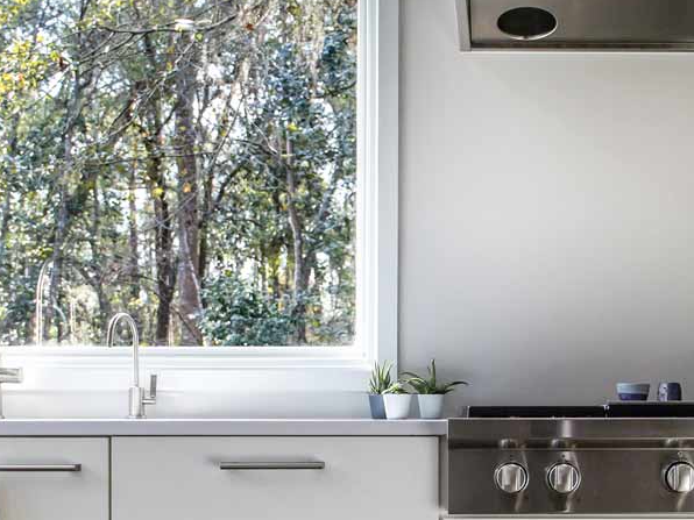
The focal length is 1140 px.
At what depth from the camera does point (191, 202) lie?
107 inches

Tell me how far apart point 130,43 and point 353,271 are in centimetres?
76

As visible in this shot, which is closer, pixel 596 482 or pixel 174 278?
pixel 596 482

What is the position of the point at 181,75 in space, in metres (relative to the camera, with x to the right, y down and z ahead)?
(-0.39, -0.44, 2.72)

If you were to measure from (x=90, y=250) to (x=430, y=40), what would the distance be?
36.9 inches

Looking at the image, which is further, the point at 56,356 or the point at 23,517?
the point at 56,356

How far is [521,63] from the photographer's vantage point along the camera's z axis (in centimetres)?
264

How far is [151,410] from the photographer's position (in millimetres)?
2584

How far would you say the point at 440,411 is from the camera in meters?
2.46

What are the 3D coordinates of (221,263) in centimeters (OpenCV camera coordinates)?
(-30, 1, 271)

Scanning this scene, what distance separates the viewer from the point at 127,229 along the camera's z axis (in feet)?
8.89

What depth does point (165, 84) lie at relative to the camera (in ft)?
8.91

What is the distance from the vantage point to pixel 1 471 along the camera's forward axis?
6.70 feet

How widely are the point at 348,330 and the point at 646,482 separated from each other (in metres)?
0.89

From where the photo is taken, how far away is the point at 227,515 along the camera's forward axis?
205 cm

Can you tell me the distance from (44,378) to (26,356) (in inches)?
3.6

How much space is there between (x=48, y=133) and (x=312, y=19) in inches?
26.9

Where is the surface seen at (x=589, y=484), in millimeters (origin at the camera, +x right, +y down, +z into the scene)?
(430, 398, 2014)

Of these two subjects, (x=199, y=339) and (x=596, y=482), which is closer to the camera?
(x=596, y=482)

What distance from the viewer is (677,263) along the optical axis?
2.61 metres

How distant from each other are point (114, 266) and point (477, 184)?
2.87 ft
